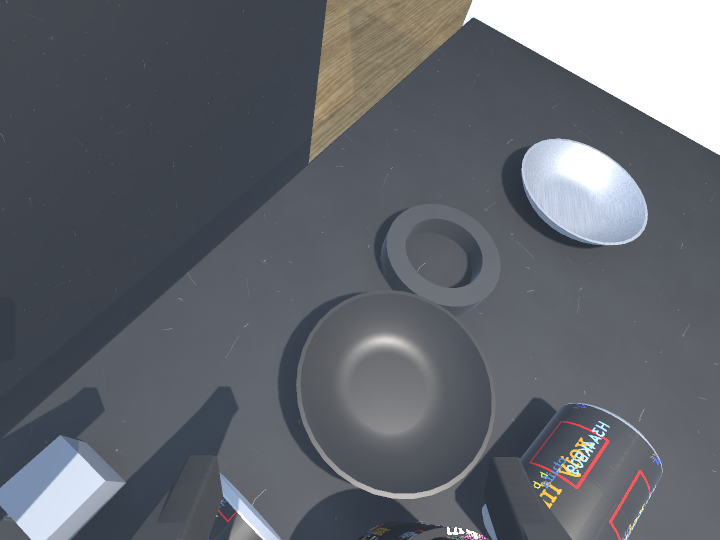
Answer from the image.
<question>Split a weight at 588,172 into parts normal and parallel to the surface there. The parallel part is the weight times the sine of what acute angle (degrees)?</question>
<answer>41</answer>
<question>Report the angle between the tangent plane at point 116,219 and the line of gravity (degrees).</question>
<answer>0</answer>
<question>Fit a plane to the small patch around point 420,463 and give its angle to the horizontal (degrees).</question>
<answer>41</answer>
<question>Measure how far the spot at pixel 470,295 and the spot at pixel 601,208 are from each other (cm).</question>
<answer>24</answer>
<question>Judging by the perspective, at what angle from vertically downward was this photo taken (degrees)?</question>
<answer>31</answer>
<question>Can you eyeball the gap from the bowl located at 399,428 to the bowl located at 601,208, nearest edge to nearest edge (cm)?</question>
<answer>17</answer>
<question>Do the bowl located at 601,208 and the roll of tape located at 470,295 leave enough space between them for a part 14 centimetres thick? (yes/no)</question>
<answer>no</answer>
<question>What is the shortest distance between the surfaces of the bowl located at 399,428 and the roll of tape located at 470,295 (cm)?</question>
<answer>1</answer>
